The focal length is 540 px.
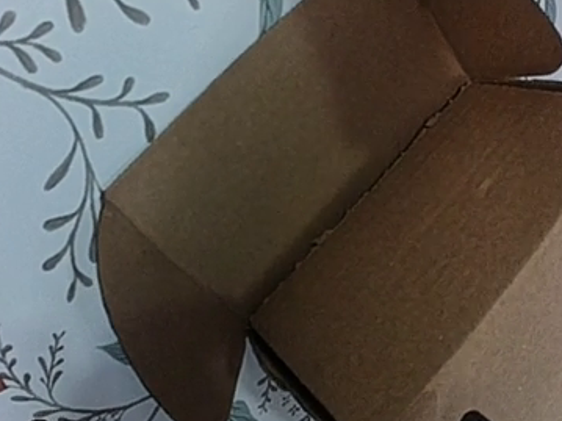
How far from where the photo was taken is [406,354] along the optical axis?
0.362ft

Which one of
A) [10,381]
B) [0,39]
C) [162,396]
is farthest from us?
[162,396]

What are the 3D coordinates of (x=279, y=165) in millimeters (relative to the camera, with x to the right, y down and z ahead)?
(0, -12, 145)

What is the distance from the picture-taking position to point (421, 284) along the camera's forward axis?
4.76 inches

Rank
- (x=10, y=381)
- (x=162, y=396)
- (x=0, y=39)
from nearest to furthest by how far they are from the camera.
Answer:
(x=0, y=39), (x=10, y=381), (x=162, y=396)

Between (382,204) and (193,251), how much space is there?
0.054 metres

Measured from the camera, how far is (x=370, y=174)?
0.515 ft

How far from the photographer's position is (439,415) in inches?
4.18

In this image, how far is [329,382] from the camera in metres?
0.118

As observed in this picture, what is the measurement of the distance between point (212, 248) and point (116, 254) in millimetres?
26

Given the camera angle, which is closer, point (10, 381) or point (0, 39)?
point (0, 39)

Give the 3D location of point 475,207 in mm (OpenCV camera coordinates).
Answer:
(48, 0, 126)

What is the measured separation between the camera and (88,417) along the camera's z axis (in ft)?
0.461

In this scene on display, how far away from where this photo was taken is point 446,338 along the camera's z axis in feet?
0.350

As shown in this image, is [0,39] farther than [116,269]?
No

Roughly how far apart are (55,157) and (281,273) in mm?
70

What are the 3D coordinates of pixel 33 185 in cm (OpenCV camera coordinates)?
(-6.0, -0.6, 12.0)

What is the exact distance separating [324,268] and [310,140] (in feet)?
0.116

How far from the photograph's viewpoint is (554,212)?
4.32 inches

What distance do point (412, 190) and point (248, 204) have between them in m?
0.046

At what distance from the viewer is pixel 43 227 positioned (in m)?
0.123

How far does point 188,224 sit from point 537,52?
0.363 feet

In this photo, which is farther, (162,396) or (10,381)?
(162,396)
